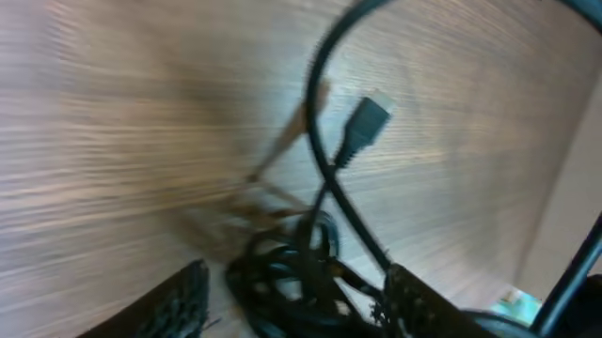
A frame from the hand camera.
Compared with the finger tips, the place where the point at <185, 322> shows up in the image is lower.
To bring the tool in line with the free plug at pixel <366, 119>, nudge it right.
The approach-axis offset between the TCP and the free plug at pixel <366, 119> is 0.100 m.
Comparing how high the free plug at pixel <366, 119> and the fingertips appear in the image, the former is higher.
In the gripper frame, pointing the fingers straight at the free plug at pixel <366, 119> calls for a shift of 0.038 m right and 0.021 m up.
